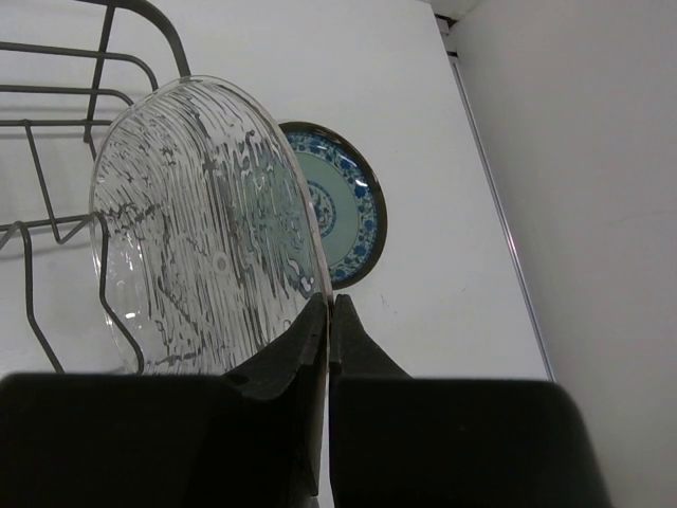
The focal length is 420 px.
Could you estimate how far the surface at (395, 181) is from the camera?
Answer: 44.6 cm
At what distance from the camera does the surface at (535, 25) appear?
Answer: 54.2 cm
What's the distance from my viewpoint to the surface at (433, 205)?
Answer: 47.4 cm
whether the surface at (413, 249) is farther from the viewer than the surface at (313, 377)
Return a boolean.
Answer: true
